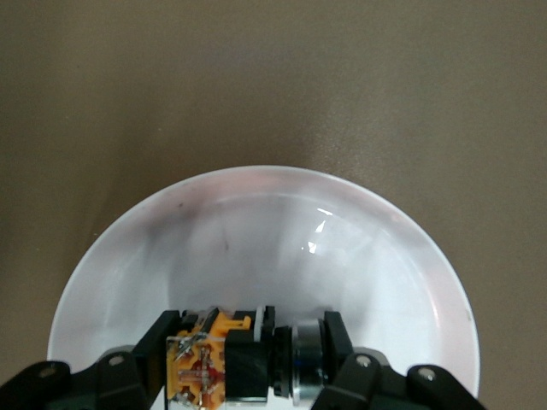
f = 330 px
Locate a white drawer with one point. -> No white drawer in view, so I can't say.
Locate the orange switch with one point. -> 231,360
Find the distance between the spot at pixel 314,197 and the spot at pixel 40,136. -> 126 mm
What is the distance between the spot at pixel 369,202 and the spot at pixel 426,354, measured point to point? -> 79 mm
